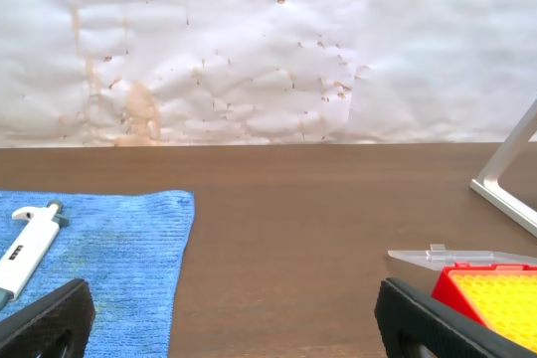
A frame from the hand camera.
1. Does the blue cloth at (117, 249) lie on the left-hand or right-hand side of the gripper?
left
2. Along the approach direction, how far is the blue cloth past the fingertips (centimetres)?
20.8
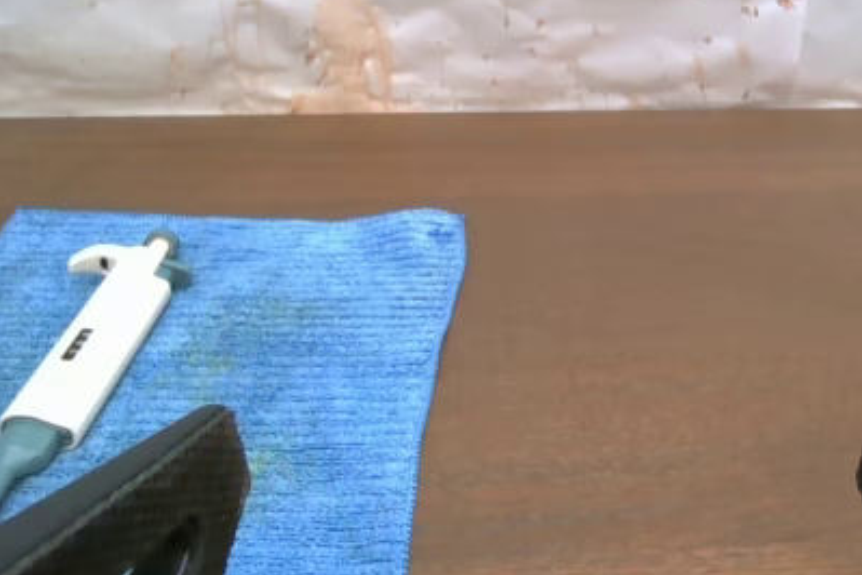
3. Does the blue cloth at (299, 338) lie on the left-hand or right-hand side of the gripper?
left
4. Along the approach direction, how far is the blue cloth past the fingertips (centimetres)?
20.9
